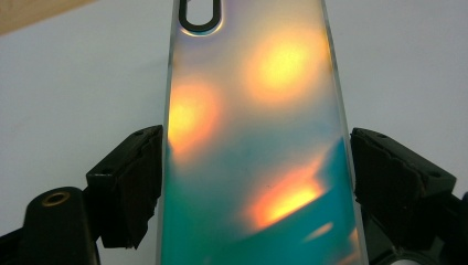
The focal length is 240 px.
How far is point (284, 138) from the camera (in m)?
0.09
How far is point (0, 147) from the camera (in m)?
0.18
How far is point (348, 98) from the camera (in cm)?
17.6
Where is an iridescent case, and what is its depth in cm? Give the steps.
Location: (254, 144)
Edges: (165, 132), (347, 132)
Span in the image = 347 - 165 = 182 px
Real span ~ 6.5 cm
Depth = focal length * real span / span in the image = 240 * 6.5 / 182 = 8.6 cm
